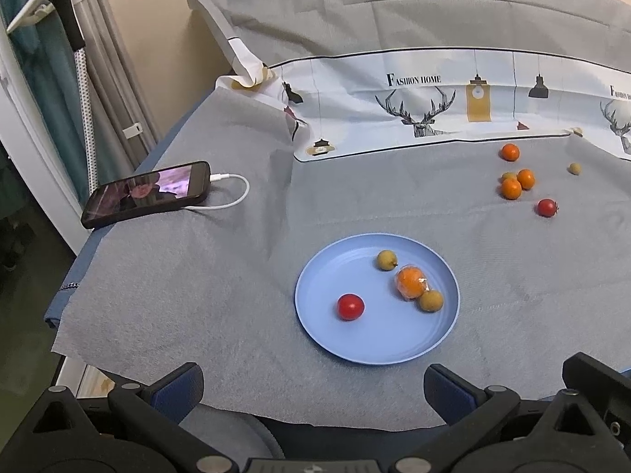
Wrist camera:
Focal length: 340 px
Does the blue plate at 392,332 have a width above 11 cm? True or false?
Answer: true
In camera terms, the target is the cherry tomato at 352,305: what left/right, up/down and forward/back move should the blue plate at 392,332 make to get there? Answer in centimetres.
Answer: left 4.7 cm / up 3.1 cm / forward 0.7 cm
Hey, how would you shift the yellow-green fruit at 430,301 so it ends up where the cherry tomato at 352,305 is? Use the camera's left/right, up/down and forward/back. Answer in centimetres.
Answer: left 9.3 cm / down 0.4 cm / forward 0.7 cm
